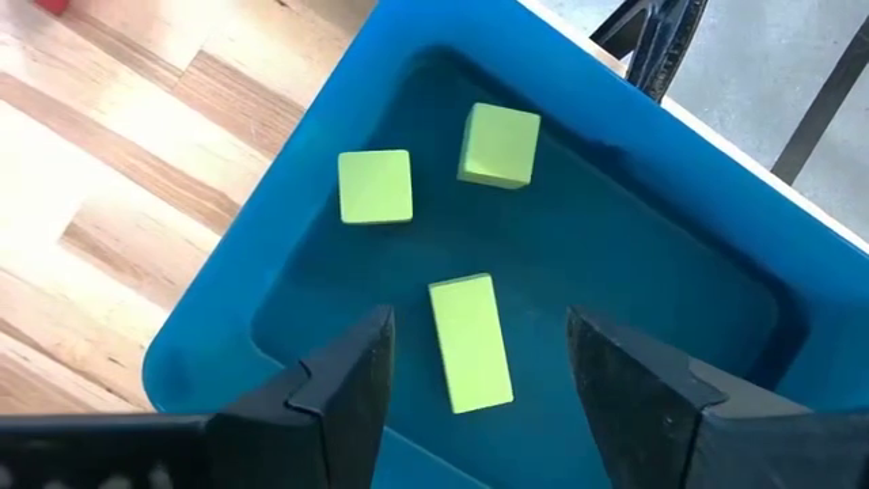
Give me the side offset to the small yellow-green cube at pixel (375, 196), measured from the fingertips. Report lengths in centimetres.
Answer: Left: 4 cm
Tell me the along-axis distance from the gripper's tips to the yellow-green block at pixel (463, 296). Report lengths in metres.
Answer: 0.08 m
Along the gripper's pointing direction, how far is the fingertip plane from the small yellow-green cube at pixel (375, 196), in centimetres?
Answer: 8 cm
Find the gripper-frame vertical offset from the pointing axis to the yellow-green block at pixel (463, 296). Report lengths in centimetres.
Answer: Down: 4 cm
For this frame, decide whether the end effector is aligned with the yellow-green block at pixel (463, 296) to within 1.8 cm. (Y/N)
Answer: N
